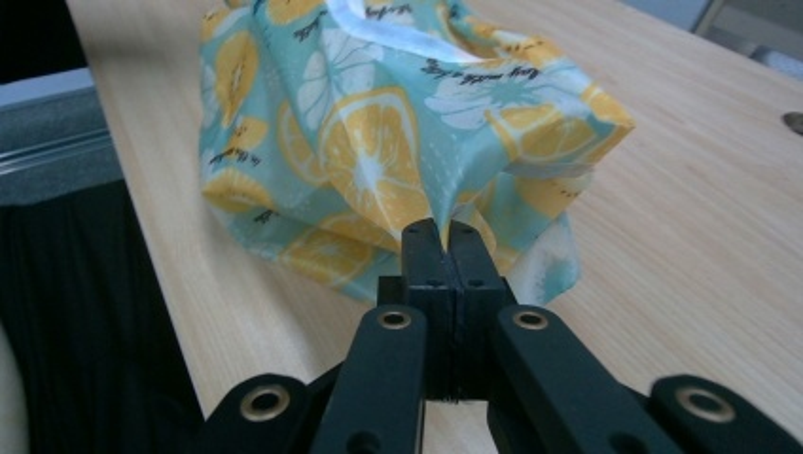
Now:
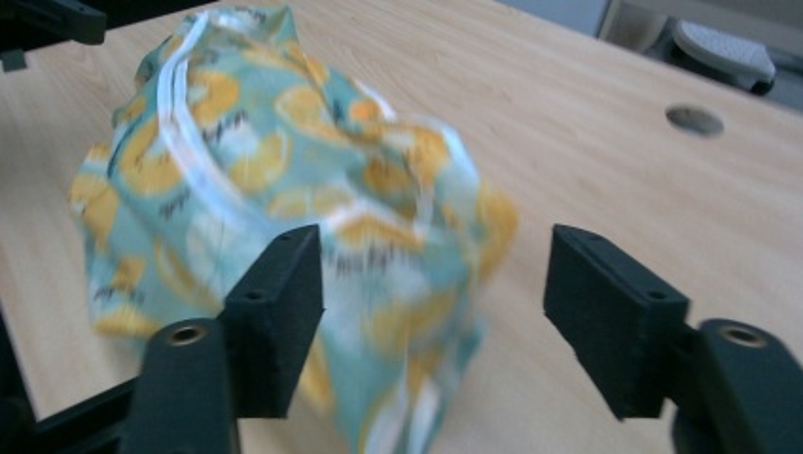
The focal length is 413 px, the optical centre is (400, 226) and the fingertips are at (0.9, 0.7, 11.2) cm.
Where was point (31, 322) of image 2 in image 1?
[154, 204]
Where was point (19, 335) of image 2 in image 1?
[143, 213]
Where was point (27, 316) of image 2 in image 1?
[151, 198]
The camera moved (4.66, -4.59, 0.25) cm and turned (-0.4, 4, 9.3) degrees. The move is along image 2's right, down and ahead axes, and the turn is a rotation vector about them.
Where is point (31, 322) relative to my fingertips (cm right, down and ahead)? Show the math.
Same point in image 1: (154, 204)
Lens distortion: small
Corrected for the turn = (154, 204) rotated by (0.4, -4, -9.3) degrees = (113, 244)
Parallax in x = 113 - 31 = 82 px
Pixels from centre = 113 - 400 = -287 px
Depth = (focal length × move right - pixels from centre × move ahead) / parallax = (413 × 4.66 - (-287) × 0.25) / 82 = (1924.58 - (-71.75)) / 82 = 1996.33 / 82 = 24.3 cm
Right of the camera ≈ -22.0 cm
Down from the camera ≈ 5.7 cm
Offset = (right, down, depth) - fingertips = (-22.0, 5.7, 24.3) - (0.9, 0.7, 11.2) = (-22.9, 5.0, 13.1) cm
Between the fingers? no
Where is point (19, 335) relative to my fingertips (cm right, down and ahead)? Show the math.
Same point in image 1: (143, 213)
Lens distortion: small
Corrected for the turn = (143, 213) rotated by (0.4, -4, -9.3) degrees = (102, 256)
Parallax in x = 102 - 19 = 83 px
Pixels from centre = 102 - 400 = -298 px
Depth = (focal length × move right - pixels from centre × move ahead) / parallax = (413 × 4.66 - (-298) × 0.25) / 83 = (1924.58 - (-74.5)) / 83 = 1999.08 / 83 = 24.1 cm
Right of the camera ≈ -22.4 cm
Down from the camera ≈ 6.4 cm
Offset = (right, down, depth) - fingertips = (-22.4, 6.4, 24.1) - (0.9, 0.7, 11.2) = (-23.3, 5.7, 12.9) cm
Between the fingers? no
